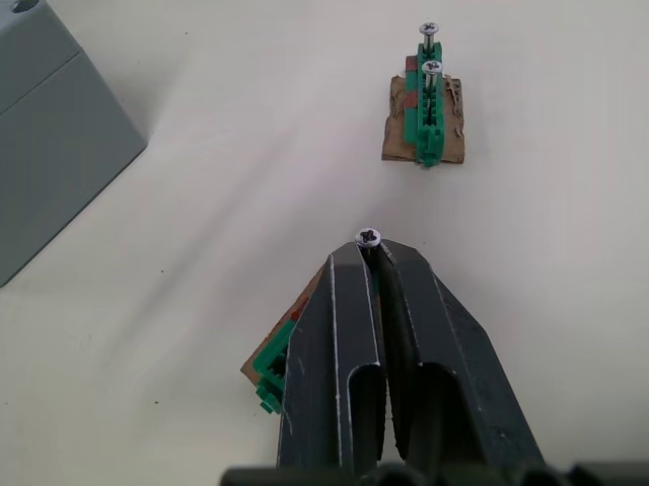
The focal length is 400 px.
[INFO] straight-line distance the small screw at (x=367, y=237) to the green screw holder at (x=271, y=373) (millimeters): 41
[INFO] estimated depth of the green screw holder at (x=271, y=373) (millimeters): 95
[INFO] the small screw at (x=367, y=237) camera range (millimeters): 104
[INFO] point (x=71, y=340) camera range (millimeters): 116
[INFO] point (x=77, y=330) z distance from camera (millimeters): 117
